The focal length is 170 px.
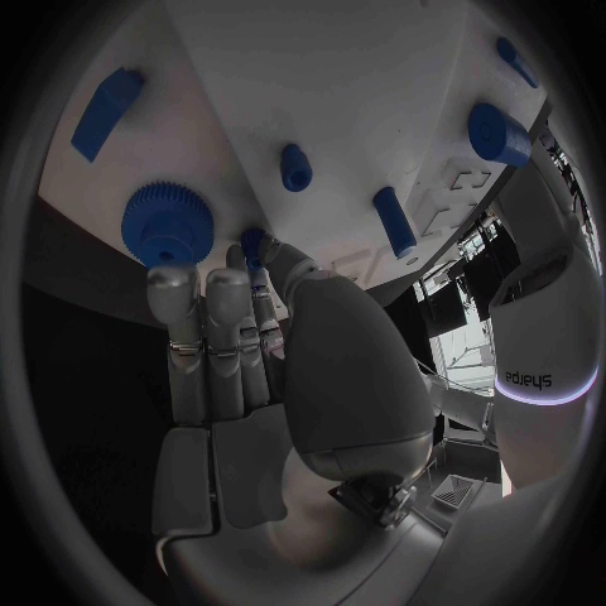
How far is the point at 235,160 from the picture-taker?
0.074 metres

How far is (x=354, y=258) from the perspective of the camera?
0.655 ft

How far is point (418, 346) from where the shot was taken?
128.5 centimetres

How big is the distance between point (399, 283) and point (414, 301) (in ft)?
4.423

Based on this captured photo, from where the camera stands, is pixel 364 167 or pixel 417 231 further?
pixel 417 231

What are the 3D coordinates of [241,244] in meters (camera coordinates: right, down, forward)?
(-0.045, -0.036, 0.126)

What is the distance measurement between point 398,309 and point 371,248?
1524mm

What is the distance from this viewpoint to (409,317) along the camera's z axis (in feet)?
4.607

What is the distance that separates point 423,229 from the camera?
0.143 meters

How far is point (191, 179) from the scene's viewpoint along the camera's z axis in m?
0.072

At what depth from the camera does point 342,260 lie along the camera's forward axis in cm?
20.1

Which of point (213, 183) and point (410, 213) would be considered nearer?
point (213, 183)

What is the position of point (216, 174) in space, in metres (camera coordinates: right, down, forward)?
(-0.044, -0.055, 0.076)

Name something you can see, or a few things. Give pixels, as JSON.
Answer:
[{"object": "task board", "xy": [316, 76]}]

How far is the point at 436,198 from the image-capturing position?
0.117 metres

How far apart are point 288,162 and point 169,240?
7.1 centimetres

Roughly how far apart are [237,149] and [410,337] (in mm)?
1681

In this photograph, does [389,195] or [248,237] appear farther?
[248,237]
